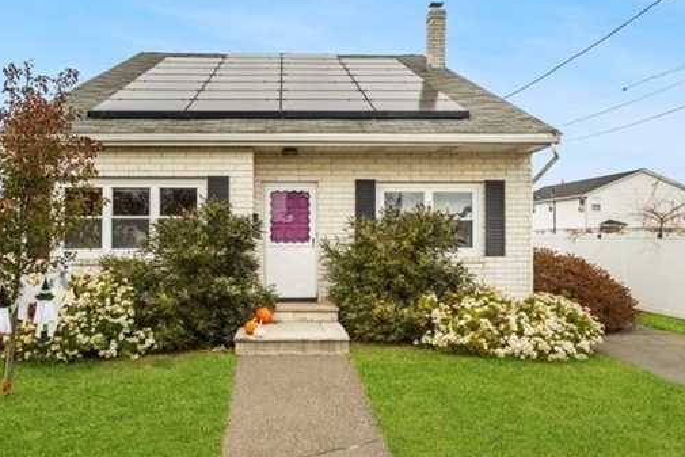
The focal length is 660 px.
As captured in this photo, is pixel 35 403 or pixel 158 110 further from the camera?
pixel 158 110

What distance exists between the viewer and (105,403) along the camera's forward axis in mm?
6566

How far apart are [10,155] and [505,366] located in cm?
641

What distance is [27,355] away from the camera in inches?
325

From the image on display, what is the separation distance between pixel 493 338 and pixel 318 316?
9.07ft

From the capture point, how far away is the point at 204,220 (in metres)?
9.37

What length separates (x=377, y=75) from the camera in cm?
1383

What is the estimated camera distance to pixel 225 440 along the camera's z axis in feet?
18.7

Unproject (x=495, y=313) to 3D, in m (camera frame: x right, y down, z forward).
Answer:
(2.20, 1.25, 9.60)

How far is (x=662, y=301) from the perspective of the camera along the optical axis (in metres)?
15.9

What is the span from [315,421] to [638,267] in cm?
1319

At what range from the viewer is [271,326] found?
9585mm

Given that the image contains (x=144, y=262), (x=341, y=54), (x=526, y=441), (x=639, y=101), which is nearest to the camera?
(x=526, y=441)

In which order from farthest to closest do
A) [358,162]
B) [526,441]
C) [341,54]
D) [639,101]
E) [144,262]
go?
1. [639,101]
2. [341,54]
3. [358,162]
4. [144,262]
5. [526,441]

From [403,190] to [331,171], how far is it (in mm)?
1312

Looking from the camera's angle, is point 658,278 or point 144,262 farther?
point 658,278

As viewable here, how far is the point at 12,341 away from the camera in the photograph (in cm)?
710

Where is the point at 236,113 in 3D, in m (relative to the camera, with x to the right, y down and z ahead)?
(-1.84, -1.98, 11.28)

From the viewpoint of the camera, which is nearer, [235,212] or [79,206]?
[79,206]

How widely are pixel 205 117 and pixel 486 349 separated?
19.7 ft

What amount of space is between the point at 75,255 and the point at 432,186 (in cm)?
609

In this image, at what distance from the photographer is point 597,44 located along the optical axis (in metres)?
16.0

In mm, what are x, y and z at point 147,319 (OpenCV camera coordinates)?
(-2750, 1278, 9025)
